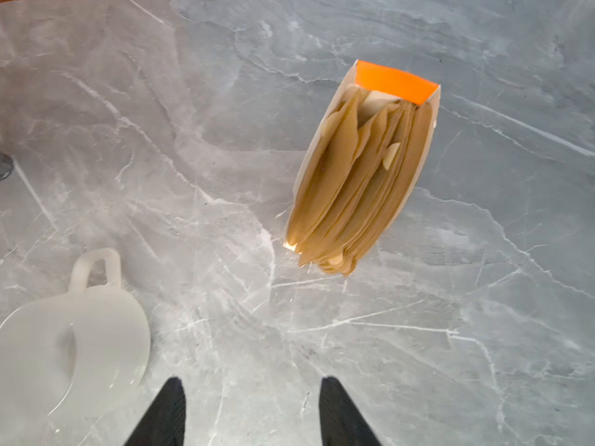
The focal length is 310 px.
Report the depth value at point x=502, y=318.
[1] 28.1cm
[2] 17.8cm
1
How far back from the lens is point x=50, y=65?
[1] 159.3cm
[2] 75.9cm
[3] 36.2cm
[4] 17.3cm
3
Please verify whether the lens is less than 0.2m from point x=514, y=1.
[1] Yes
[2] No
2
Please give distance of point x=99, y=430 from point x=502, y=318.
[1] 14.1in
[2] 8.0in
1
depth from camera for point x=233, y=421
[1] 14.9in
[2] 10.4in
2
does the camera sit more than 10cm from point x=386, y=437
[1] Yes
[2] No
1
